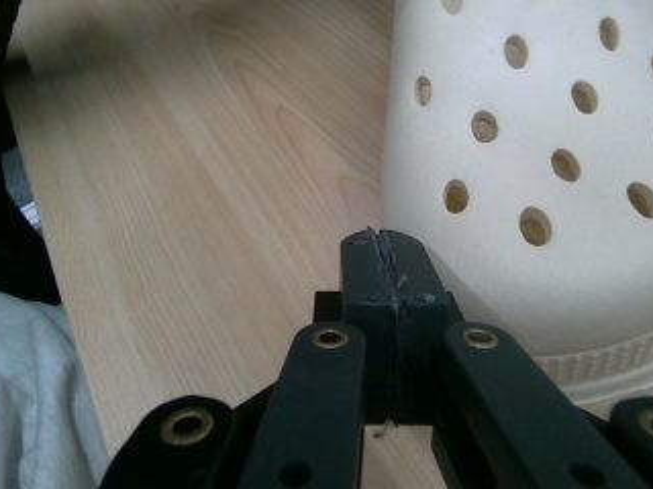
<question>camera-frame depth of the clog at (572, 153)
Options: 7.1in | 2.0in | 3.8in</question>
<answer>3.8in</answer>
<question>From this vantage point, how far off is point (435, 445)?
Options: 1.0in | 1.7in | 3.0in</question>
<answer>3.0in</answer>
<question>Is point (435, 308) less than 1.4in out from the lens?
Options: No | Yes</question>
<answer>No</answer>
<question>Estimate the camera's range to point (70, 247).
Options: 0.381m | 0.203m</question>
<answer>0.203m</answer>
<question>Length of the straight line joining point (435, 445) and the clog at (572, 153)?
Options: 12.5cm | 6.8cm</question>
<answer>6.8cm</answer>
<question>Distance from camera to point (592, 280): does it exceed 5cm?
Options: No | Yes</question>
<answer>Yes</answer>
